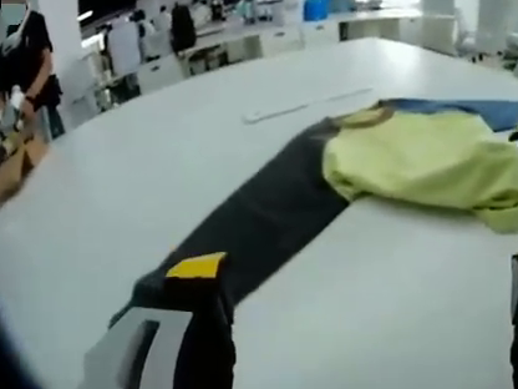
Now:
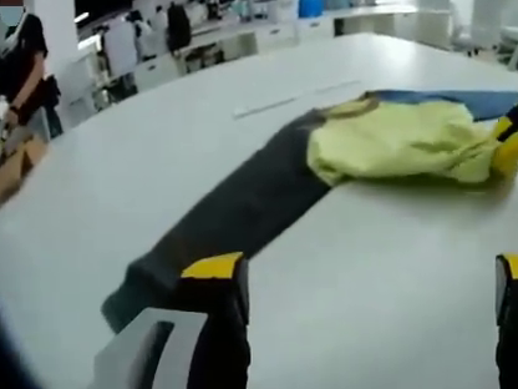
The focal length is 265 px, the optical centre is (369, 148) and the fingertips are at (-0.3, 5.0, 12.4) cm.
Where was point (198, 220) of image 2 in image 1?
[213, 234]
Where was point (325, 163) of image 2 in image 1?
[342, 177]
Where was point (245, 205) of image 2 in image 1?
[262, 217]
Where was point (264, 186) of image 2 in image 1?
[280, 197]
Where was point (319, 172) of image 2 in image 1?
[336, 186]
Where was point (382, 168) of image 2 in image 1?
[401, 183]
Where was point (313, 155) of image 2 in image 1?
[329, 167]
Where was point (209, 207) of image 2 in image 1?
[224, 219]
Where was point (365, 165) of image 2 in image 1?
[383, 179]
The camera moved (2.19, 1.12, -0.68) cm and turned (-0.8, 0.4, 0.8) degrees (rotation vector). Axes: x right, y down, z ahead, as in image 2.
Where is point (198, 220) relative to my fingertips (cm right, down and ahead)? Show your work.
Match in image 1: (213, 234)
Lens distortion: too large to triangulate
Depth by eye ≈ 25.3 cm
Right of the camera ≈ -19.9 cm
Down from the camera ≈ 8.3 cm
From the fingertips = (right, down, depth) - fingertips = (-19.9, 8.3, 25.3) - (-0.3, 5.0, 12.4) = (-19.6, 3.3, 12.9) cm
Between the fingers? no
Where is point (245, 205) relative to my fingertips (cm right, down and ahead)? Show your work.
Match in image 1: (262, 217)
Lens distortion: too large to triangulate
Depth by eye ≈ 27.8 cm
Right of the camera ≈ -14.3 cm
Down from the camera ≈ 6.6 cm
From the fingertips = (right, down, depth) - fingertips = (-14.3, 6.6, 27.8) - (-0.3, 5.0, 12.4) = (-14.0, 1.6, 15.4) cm
Between the fingers? no
